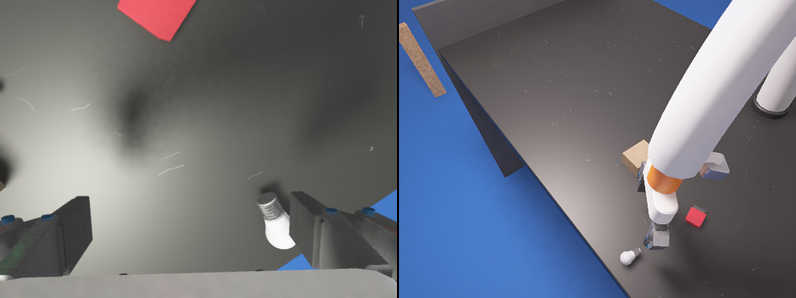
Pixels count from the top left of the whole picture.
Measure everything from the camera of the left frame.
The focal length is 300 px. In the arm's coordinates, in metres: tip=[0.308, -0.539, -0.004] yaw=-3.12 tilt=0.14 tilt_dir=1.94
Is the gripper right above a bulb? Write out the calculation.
Bulb: at (275, 221)
Where the gripper would land: (186, 175)
Offset right in the picture ≈ 0.055 m
Offset up in the picture ≈ -0.026 m
Picture right, in the arm's axes = (cos(yaw), sin(yaw)) = (cos(-3.12), sin(-3.12)) = (-1.000, -0.022)
Picture up, in the arm's axes = (-sin(yaw), cos(yaw)) = (0.022, -1.000)
Move = offset right · picture right + offset up · picture up = 0.055 · (-1.000, -0.022) + (-0.026) · (0.022, -1.000) = (-0.056, 0.025) m
New position = tip + move = (0.308, -0.539) + (-0.056, 0.025) = (0.252, -0.514) m
Length of the move = √((-0.056)² + 0.025²) = 0.061 m
Lined up (within 0.02 m)? 0.061 ≥ 0.02, so no
